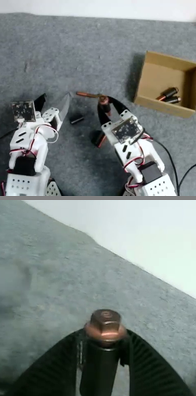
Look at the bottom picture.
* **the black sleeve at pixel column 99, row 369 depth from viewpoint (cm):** 11.6
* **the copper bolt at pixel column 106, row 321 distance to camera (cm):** 11.1
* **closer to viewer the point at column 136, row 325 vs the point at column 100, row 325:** point at column 100, row 325
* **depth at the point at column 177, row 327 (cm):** 35.2
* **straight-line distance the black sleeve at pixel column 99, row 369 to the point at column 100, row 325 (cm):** 2.3
